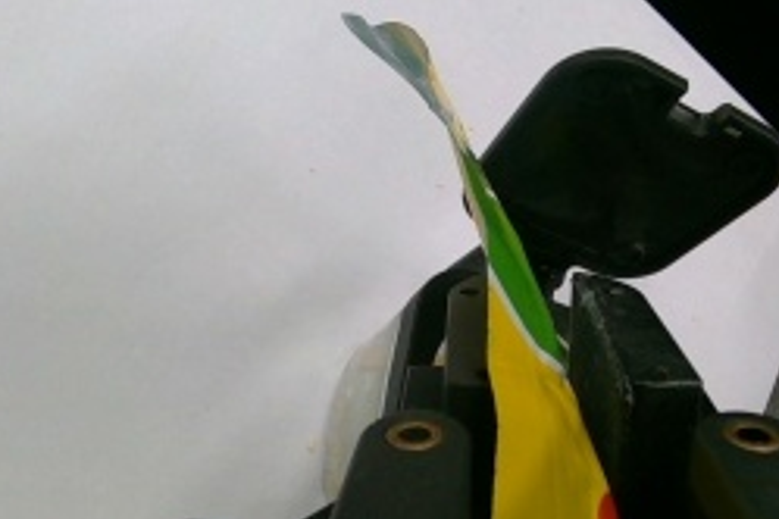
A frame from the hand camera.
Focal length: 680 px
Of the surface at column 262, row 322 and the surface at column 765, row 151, the surface at column 262, row 322 is lower.
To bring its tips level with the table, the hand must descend 7 inches.
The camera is 10 inches above the table.
